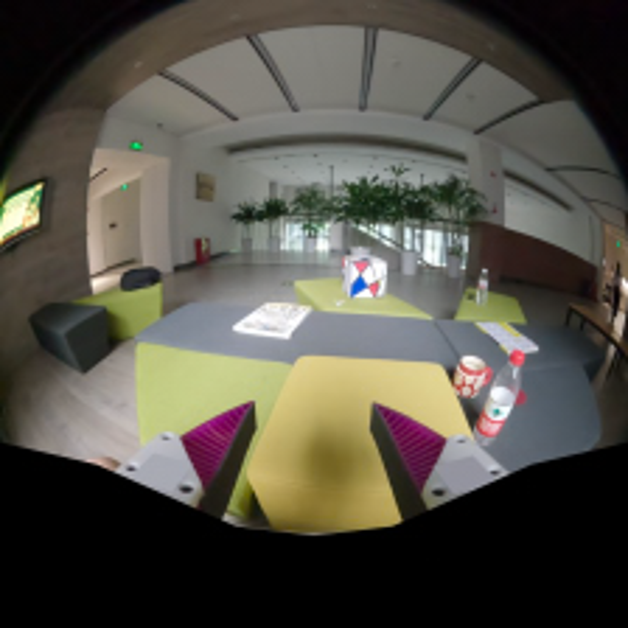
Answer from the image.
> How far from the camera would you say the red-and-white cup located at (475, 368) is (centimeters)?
Roughly 54.1 cm.
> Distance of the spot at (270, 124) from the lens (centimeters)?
Roughly 382.3 cm.
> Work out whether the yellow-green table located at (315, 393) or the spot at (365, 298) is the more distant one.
The spot at (365, 298).
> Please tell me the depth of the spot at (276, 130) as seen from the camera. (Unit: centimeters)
Roughly 412.4 cm.
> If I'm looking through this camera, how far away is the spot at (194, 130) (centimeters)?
Roughly 339.5 cm.
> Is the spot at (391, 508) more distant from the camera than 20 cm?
Yes.
